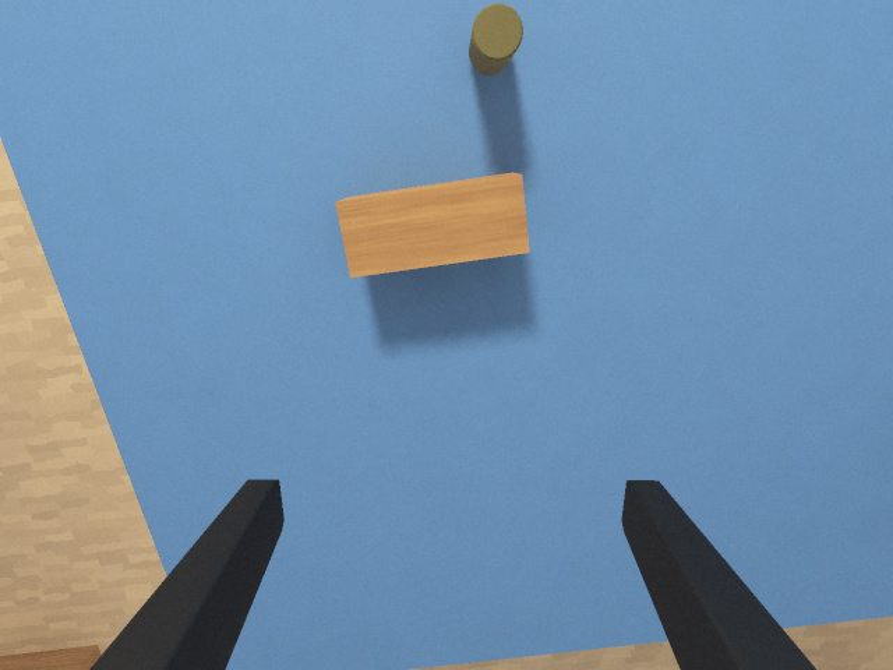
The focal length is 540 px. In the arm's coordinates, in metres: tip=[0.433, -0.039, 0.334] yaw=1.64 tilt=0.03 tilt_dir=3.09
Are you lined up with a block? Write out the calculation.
Block: pixel (434, 225)
Spot straight below the gripper: (450, 255)
Error right in the image ≈ -0.008 m
Error up in the image ≈ 0.026 m
Image right, in the arm's axes = (cos(yaw), sin(yaw)) = (cos(1.64), sin(1.64)) = (-0.069, 0.998)
Image up, in the arm's axes = (-sin(yaw), cos(yaw)) = (-0.998, -0.069)
Move = error right * image right + error up * image up = -0.008 * (-0.069, 0.998) + 0.026 * (-0.998, -0.069) = (-0.025, -0.010) m
Goal = tip + move = (0.433, -0.039) + (-0.025, -0.010) = (0.408, -0.049) m
Length of the move = sqrt((-0.025)^2 + (-0.010)^2) = 0.027 m
Lined up (within 0.02 m)? 0.027 >= 0.02, so no
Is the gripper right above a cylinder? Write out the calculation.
Cylinder: pixel (494, 38)
Spot straight below the gripper: (450, 255)
Error right in the image ≈ 0.022 m
Error up in the image ≈ 0.117 m
Image right, in the arm's axes = (cos(yaw), sin(yaw)) = (cos(1.64), sin(1.64)) = (-0.069, 0.998)
Image up, in the arm's axes = (-sin(yaw), cos(yaw)) = (-0.998, -0.069)
Move = error right * image right + error up * image up = 0.022 * (-0.069, 0.998) + 0.117 * (-0.998, -0.069) = (-0.118, 0.014) m
Goal = tip + move = (0.433, -0.039) + (-0.118, 0.014) = (0.315, -0.025) m
Length of the move = sqrt((-0.118)^2 + 0.014^2) = 0.119 m
Lined up (within 0.02 m)? 0.119 >= 0.02, so no
